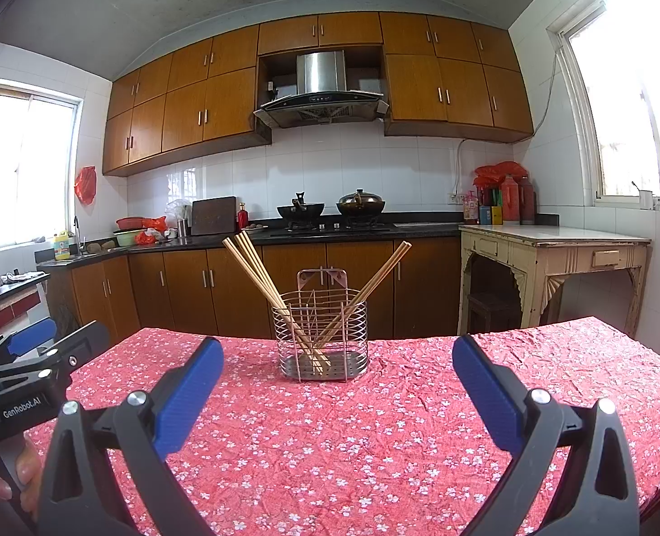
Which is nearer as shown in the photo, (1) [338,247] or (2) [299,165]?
(1) [338,247]

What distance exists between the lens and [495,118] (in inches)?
57.31

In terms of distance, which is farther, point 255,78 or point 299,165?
point 299,165

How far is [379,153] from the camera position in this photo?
6.327 feet

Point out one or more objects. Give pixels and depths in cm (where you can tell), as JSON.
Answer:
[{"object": "wire utensil holder", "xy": [321, 334]}, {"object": "cream side table", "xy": [553, 248], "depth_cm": 66.2}, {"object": "red flowered tablecloth", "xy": [385, 442], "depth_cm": 27.5}]

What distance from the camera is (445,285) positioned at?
1.512 m

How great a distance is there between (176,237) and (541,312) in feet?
8.118

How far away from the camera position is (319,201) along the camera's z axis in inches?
79.87

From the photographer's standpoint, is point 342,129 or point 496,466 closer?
point 496,466

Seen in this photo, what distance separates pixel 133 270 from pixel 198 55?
1.739 m

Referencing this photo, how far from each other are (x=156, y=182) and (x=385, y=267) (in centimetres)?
255.6

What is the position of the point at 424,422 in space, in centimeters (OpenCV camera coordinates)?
(11.8, 19.8, 30.1)

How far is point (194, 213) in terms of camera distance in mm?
2075

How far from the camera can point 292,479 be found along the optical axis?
8.87 inches

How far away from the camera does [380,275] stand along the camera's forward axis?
386 millimetres

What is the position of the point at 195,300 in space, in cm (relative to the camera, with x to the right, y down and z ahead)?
(-88.4, 21.4, 166.9)

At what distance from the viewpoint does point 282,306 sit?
427 mm

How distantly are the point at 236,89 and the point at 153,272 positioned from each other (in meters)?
1.403
